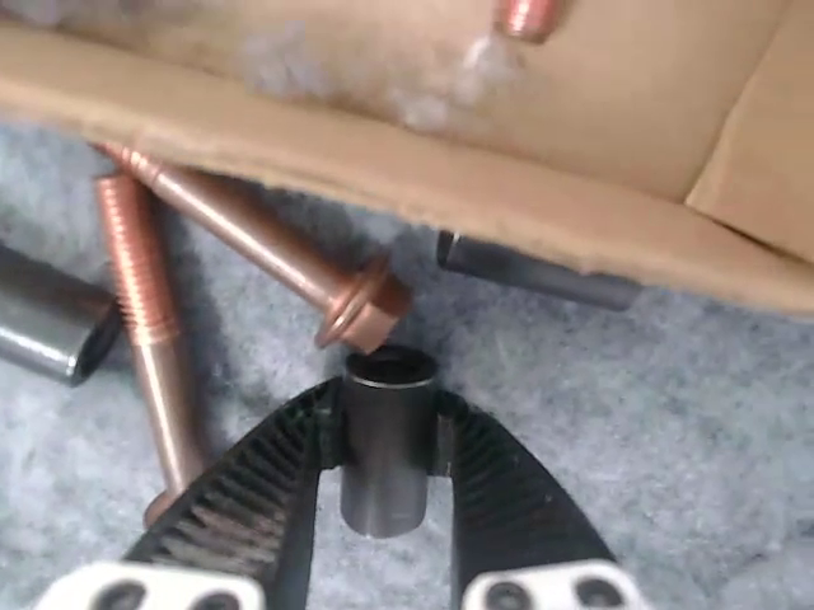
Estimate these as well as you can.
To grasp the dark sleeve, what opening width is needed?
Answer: Just about 0.018 m.
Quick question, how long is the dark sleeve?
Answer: close to 0.039 m
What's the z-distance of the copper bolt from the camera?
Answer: 0.092 m from the camera.
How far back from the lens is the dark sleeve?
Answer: 0.108 m, roughly.
